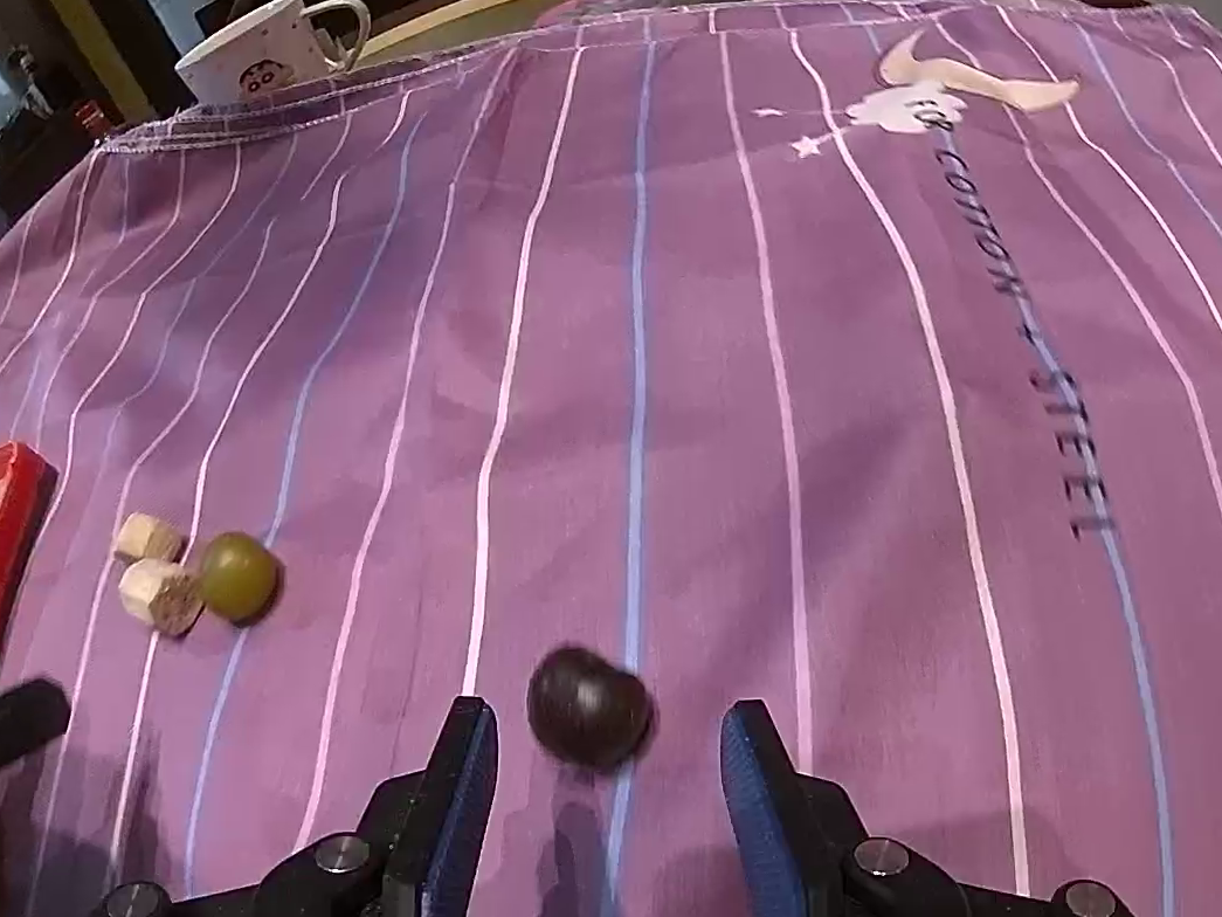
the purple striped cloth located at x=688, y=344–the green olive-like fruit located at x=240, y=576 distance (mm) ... 155
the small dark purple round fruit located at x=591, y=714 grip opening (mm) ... 28
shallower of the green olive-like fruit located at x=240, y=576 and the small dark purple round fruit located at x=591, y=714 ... small dark purple round fruit
